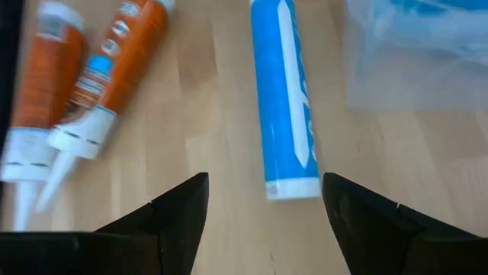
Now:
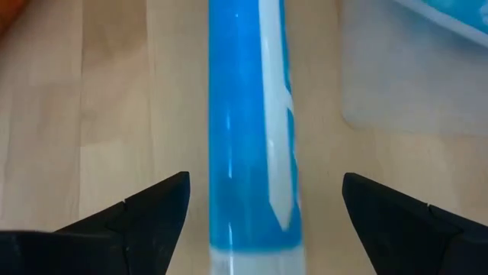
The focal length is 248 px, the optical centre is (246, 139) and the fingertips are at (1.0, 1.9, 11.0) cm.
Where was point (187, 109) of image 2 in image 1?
[246, 113]
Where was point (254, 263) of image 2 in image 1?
[289, 183]
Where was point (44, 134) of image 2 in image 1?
[165, 133]
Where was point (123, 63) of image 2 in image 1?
[204, 87]
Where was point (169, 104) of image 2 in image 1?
[234, 110]
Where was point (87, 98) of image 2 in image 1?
[185, 110]
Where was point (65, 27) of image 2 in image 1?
[169, 71]
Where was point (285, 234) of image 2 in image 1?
[305, 170]
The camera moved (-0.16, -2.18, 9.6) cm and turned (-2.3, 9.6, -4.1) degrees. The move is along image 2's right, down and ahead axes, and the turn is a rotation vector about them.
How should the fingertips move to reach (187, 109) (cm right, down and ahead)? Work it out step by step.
Match in image 1: (246, 113)
Lens distortion: small, but the shift is too small to rely on once the turn is undone
Depth ≈ 16.7 cm
Right of the camera = (x − centre x) × depth / focal length = (187 − 246) × 16.7 / 248 = -4.0 cm
Down from the camera = (y − centre y) × depth / focal length = (109 − 139) × 16.7 / 248 = -2.0 cm
From the fingertips = (right, down, depth) − fingertips = (-4.0, -2.0, 16.7) − (1.0, 1.9, 11.0) = (-5.0, -3.9, 5.7) cm
Would the fingertips close on that exact spot? no
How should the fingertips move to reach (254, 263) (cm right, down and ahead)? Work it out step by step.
Match in image 1: (289, 183)
Lens distortion: small
Corrected for the turn = (289, 183) rotated by (2.3, -9.6, 4.1) degrees = (244, 174)
Disparity in y = 174 − 263 = -89 px
Pixels from centre = 174 − 139 = 35 px
Depth = (focal length × move down − pixels from centre × move ahead) / disparity = (248 × (-2.18) − 35 × 9.6) / (-89) = (-540.64 − 336) / (-89) = -876.64 / (-89) = 9.8 cm
Right of the camera = (x − centre x) × depth / focal length = (254 − 246) × 9.8 / 248 = 0.3 cm
Down from the camera = (y − centre y) × depth / focal length = (263 − 139) × 9.8 / 248 = 4.9 cm
From the fingertips = (right, down, depth) − fingertips = (0.3, 4.9, 9.8) − (1.0, 1.9, 11.0) = (-0.7, 3.0, -1.2) cm
Would the fingertips close on that exact spot? no
